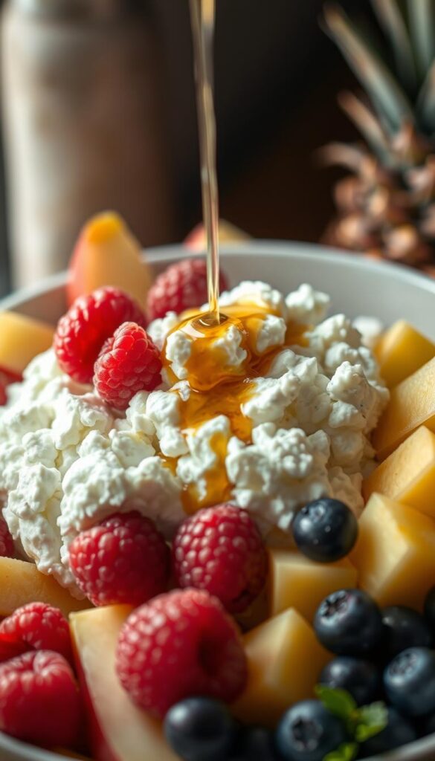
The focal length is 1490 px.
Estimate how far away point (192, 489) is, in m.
0.29
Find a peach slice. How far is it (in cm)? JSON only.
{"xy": [107, 259], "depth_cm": 37.4}
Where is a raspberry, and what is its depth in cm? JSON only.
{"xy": [180, 652], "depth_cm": 26.0}
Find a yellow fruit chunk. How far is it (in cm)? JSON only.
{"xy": [279, 668], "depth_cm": 26.9}
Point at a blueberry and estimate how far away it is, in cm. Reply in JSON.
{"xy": [325, 530], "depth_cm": 27.8}
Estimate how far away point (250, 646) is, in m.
0.28
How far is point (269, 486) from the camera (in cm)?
28.9
